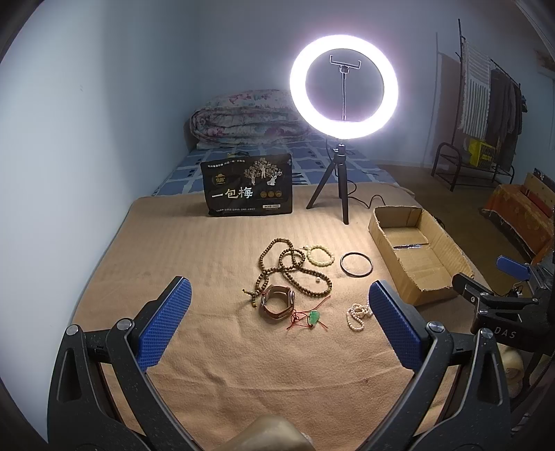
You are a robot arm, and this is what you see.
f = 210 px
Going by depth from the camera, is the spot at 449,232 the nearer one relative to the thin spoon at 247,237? This photo doesn't show any thin spoon.
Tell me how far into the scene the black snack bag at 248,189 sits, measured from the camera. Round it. Looks like 56 cm.
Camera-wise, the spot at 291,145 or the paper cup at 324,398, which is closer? I don't see the paper cup anywhere in the frame.
